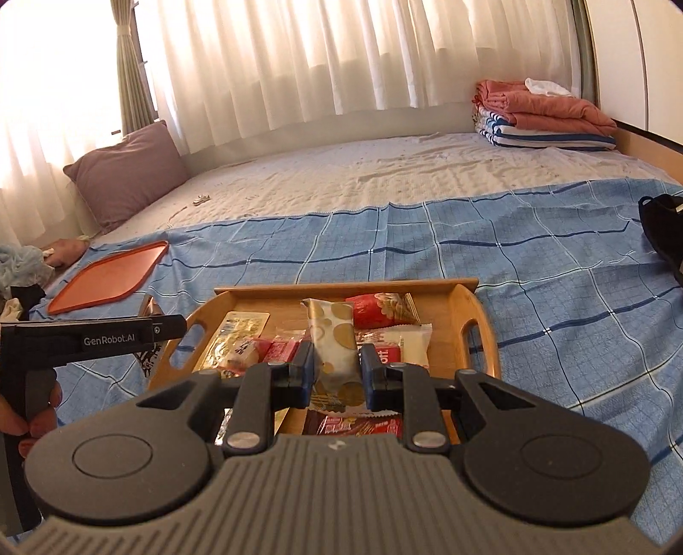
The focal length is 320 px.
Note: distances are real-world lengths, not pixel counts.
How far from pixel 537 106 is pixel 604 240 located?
74.0 centimetres

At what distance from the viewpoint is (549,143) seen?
2.957 ft

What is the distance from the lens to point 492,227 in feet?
1.62

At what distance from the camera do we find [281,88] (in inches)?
51.95

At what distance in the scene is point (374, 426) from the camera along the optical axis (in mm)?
238

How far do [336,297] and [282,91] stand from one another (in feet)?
4.27

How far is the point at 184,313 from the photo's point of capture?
44.6cm

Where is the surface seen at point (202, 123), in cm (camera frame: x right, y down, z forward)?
(-71.8, -78.9, 144.5)

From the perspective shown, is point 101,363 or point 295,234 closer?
point 101,363

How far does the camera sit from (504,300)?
14.24 inches

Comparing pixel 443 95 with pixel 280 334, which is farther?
pixel 443 95

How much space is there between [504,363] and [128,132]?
71.69 inches

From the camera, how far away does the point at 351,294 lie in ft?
1.36

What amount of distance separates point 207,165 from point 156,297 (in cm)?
129.9

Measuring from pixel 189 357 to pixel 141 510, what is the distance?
363 millimetres

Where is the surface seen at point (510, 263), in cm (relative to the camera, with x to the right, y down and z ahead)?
(25.1, -1.4, 41.7)

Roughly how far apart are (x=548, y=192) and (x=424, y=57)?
943mm

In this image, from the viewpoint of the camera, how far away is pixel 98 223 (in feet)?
3.56

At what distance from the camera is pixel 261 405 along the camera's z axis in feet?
0.23

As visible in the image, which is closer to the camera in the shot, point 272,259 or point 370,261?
point 370,261

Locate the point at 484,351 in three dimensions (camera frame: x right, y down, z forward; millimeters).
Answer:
(137, 74, 273)

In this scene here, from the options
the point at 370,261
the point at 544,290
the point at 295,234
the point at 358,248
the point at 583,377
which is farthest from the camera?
the point at 295,234

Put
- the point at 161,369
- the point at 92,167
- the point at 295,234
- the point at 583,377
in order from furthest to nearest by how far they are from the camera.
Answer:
1. the point at 92,167
2. the point at 295,234
3. the point at 161,369
4. the point at 583,377
